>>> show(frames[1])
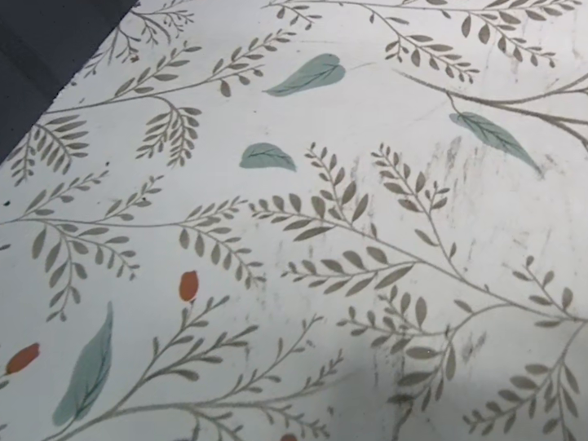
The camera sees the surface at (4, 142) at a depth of 330 mm.
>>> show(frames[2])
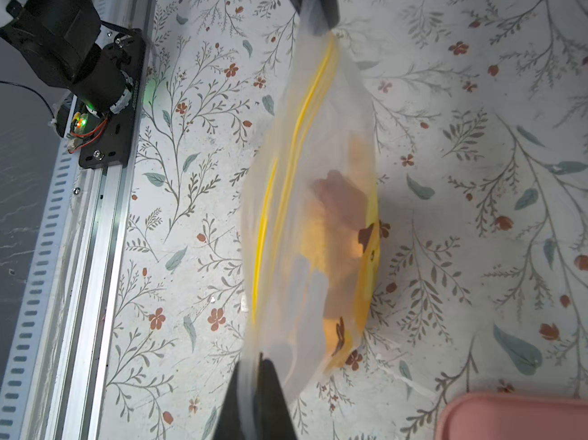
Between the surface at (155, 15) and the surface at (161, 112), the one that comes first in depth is the surface at (161, 112).
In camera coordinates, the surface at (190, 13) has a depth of 416 mm.
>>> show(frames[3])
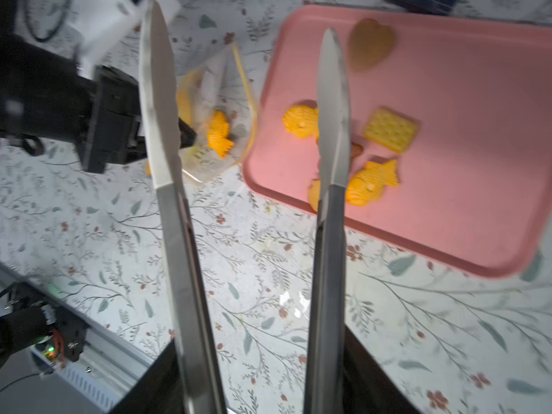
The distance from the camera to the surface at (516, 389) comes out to 235 mm.
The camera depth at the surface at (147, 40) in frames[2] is 415 mm.
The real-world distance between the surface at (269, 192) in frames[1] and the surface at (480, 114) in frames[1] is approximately 78 mm.
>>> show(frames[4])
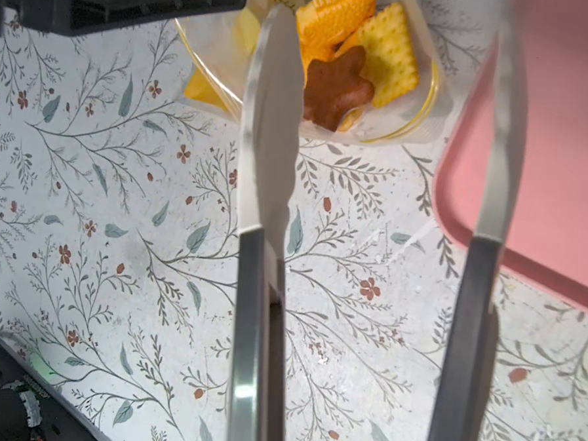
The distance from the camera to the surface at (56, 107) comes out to 483 mm.
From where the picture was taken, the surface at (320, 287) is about 306 mm away.
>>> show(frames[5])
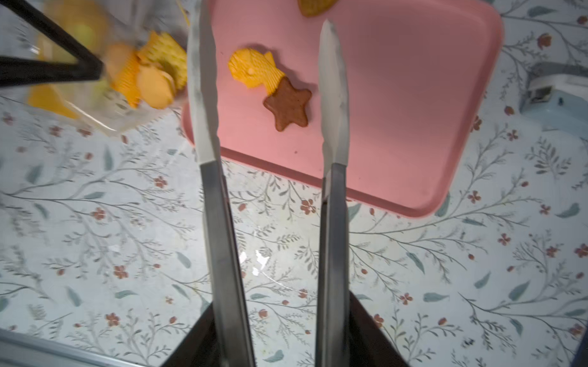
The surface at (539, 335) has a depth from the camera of 276 mm.
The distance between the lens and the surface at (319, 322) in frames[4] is 304 mm.
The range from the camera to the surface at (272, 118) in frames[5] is 242 mm.
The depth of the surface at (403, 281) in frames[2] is 265 mm.
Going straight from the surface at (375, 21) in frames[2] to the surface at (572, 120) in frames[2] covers 206 mm.
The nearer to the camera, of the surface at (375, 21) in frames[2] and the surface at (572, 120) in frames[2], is the surface at (572, 120) in frames[2].
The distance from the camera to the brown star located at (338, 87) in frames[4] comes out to 258 mm.
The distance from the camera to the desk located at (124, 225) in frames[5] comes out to 257 mm.
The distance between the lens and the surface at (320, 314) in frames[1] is 170 mm.
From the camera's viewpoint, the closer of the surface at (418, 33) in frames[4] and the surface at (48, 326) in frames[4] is the surface at (418, 33) in frames[4].
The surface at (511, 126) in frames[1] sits 176 mm from the camera.
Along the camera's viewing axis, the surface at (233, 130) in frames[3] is 318 mm out.
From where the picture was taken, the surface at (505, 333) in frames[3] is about 237 mm away.
